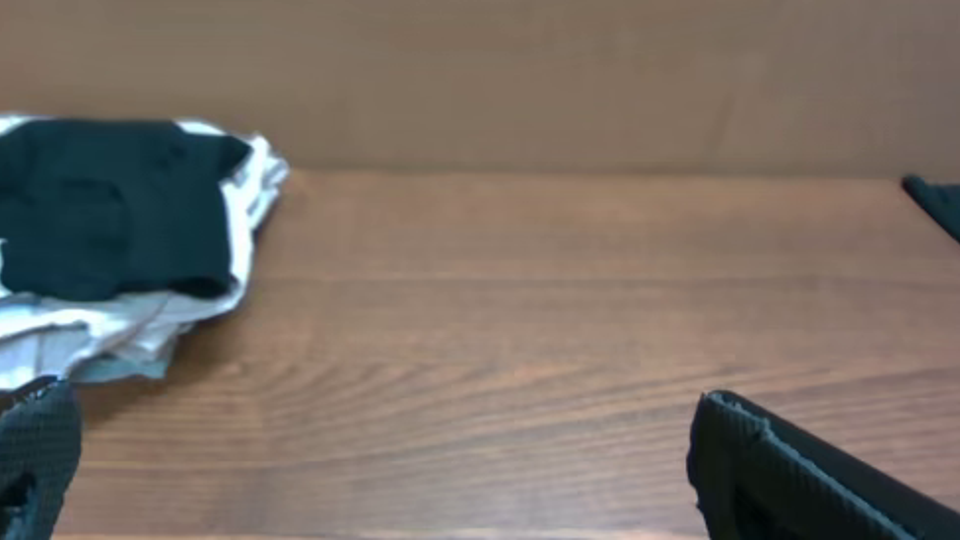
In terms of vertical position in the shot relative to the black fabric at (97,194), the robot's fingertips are further down.
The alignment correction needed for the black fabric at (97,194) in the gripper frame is 7in left and 4in down.
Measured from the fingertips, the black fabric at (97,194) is 14in away.
